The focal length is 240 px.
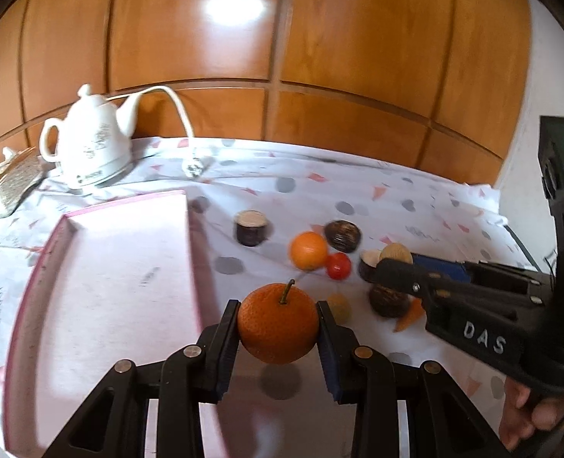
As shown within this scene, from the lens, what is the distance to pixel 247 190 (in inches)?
13.59

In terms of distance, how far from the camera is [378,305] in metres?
0.208

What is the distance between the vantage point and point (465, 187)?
498 mm

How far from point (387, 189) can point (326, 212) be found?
0.440ft

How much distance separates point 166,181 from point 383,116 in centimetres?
45.9

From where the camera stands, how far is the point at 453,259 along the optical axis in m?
0.302

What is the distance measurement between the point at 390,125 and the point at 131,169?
1.841ft

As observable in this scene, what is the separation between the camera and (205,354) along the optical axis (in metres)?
0.072

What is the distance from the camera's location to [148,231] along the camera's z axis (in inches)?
9.74

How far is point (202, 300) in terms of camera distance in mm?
189

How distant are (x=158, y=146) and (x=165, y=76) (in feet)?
0.514

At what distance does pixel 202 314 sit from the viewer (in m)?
0.178

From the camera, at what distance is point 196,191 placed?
0.310 meters

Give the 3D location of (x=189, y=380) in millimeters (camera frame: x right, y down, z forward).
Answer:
(-29, 48, 60)

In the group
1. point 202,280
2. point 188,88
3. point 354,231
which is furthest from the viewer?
point 188,88

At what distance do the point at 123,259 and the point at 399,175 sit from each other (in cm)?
55.7

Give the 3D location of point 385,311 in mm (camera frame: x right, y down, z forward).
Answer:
(102, 79, 204)

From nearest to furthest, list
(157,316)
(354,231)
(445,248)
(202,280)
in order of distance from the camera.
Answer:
(157,316)
(202,280)
(354,231)
(445,248)

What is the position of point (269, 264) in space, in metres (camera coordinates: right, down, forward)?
(-0.013, 0.036, 0.238)

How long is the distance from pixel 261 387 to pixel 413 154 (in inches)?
23.11

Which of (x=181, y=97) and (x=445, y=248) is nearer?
(x=445, y=248)

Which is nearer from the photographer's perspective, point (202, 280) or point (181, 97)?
point (202, 280)

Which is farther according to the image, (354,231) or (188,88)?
(188,88)
